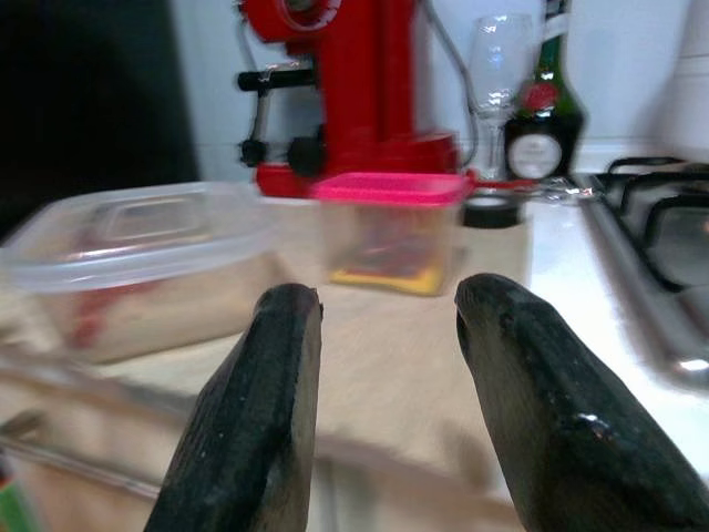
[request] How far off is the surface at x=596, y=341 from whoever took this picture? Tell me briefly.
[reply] I'd estimate 8.7 inches.
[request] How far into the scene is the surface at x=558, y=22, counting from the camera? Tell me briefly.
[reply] 20.4 inches from the camera.
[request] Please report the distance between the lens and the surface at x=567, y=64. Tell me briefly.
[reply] I'd estimate 23.6 inches.
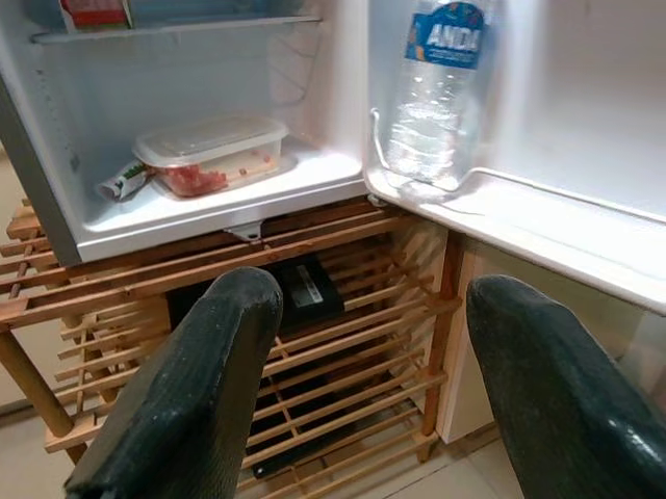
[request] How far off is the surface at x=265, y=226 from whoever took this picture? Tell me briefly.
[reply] I'd estimate 21.8 inches.
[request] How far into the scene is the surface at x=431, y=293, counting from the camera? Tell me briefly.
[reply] 29.1 inches from the camera.
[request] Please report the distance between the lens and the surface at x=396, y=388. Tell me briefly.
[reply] I'd estimate 34.6 inches.
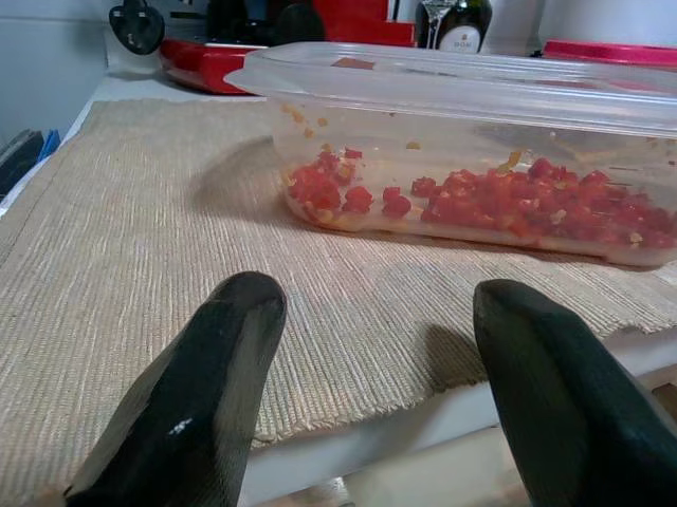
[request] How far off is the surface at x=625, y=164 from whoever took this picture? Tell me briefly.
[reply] I'd estimate 5.5 inches.
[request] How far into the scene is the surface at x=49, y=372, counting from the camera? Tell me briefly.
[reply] 3.6 inches from the camera.
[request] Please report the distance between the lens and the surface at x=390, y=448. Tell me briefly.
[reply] I'd estimate 4.1 inches.
